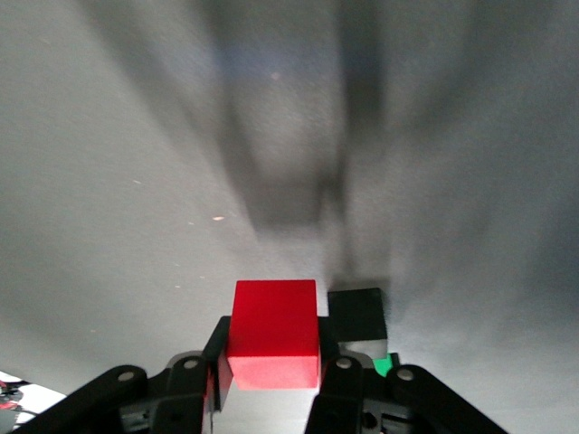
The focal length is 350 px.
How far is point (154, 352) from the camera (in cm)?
30.3
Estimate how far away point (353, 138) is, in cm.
13.6
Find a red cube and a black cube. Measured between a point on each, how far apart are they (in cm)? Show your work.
Red cube: at (272, 333), depth ≈ 13.2 cm
Black cube: at (355, 313), depth ≈ 21.5 cm
Gap across the image ≈ 4.9 cm
Depth gap = 21.5 - 13.2 = 8.3 cm
Straight-line distance = sqrt(gap across the image^2 + depth gap^2) = sqrt(4.9^2 + 8.3^2) = 9.6 cm
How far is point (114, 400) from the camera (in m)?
0.101
